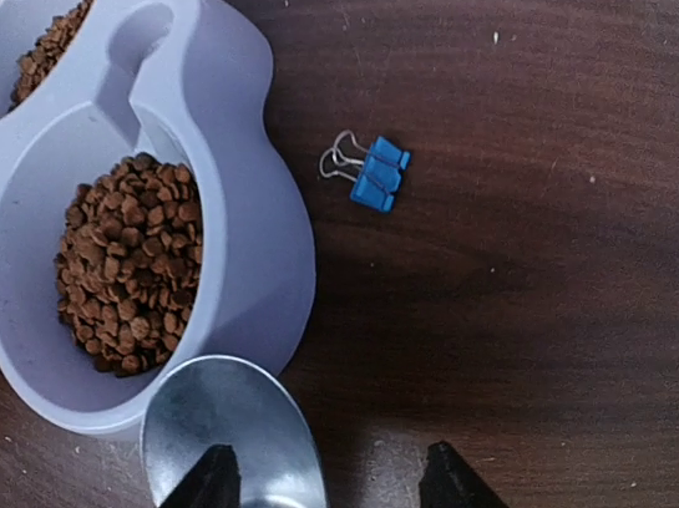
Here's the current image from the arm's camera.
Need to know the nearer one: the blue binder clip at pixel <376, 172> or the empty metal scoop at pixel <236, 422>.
empty metal scoop
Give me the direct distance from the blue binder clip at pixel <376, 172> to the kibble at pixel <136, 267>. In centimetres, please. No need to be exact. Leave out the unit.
10
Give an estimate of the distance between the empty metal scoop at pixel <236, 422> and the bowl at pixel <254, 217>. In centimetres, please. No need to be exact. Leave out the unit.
7
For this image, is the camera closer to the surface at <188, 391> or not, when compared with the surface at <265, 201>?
Yes.
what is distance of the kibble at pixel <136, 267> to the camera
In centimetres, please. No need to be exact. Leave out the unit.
15
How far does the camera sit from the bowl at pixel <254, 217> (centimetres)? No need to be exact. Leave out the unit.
14
